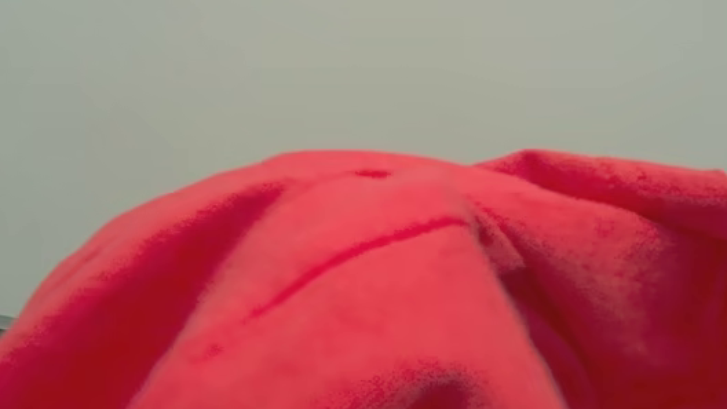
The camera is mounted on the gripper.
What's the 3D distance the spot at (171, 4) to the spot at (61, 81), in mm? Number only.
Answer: 139
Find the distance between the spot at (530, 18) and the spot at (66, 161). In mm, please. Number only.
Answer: 462
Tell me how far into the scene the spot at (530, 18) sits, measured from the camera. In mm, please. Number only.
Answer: 557
